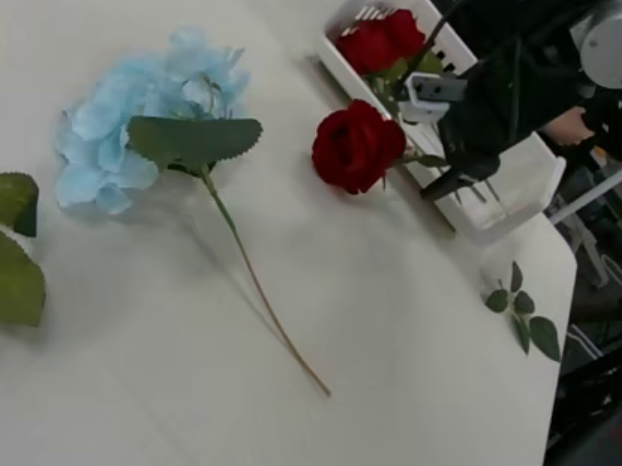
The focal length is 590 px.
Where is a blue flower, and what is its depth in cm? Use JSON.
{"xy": [93, 141], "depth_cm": 37.6}
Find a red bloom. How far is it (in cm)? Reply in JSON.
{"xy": [355, 147], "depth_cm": 58.0}
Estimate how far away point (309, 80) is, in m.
0.732
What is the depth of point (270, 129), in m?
0.604
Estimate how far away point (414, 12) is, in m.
0.911
